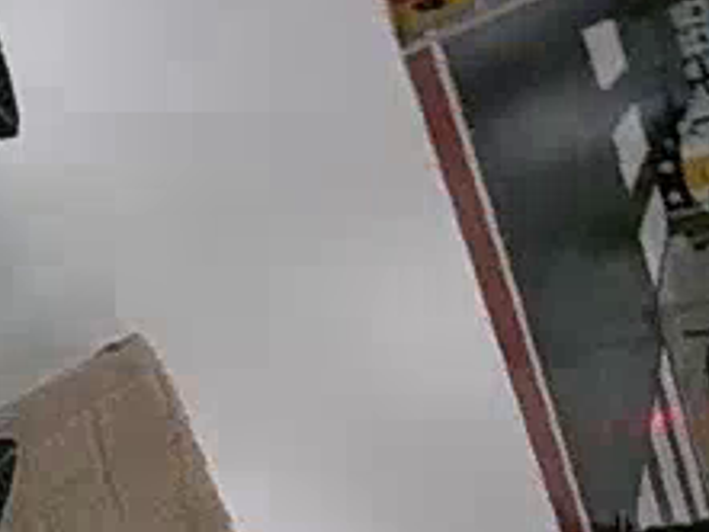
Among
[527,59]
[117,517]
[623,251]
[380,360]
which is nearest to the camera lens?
[117,517]

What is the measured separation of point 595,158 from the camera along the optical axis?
5.23m

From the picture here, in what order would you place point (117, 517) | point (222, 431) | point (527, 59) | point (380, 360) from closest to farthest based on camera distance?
point (117, 517), point (222, 431), point (380, 360), point (527, 59)

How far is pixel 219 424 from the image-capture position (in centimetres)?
33.7

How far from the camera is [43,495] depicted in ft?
0.75

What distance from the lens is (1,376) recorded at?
0.800ft

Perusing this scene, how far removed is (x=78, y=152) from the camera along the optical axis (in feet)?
0.97

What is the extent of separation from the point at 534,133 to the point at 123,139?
3.98 meters

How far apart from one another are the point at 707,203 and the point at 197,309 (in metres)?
8.04

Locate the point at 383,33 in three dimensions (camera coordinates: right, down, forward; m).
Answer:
(0.022, -0.191, 0.584)

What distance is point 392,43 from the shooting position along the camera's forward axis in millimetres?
598

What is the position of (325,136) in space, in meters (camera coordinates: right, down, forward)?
(-0.021, -0.088, 0.476)

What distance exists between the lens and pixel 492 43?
3.78 m

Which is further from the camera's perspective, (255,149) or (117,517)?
(255,149)

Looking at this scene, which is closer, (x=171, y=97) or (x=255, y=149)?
(x=171, y=97)

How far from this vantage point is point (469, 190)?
312.5 centimetres

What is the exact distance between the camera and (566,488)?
3420mm

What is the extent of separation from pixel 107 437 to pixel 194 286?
0.347 ft

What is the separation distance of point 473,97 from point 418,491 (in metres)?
3.09

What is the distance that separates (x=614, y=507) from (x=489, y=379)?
3.79 metres

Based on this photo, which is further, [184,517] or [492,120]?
[492,120]

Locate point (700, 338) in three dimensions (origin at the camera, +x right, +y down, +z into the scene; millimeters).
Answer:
(3343, 712, 7093)

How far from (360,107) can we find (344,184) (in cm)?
7.4
